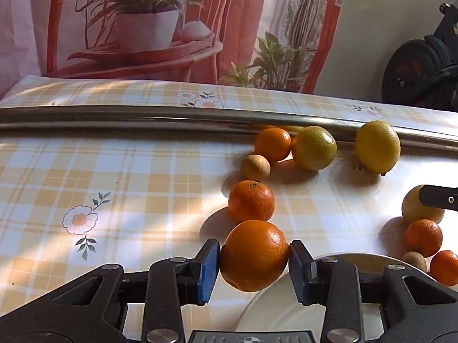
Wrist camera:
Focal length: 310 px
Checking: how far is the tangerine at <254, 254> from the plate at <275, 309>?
Estimated: 6.8cm.
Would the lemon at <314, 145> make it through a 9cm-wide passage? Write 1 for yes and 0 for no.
1
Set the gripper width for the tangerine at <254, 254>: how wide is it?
About 3.1cm across.
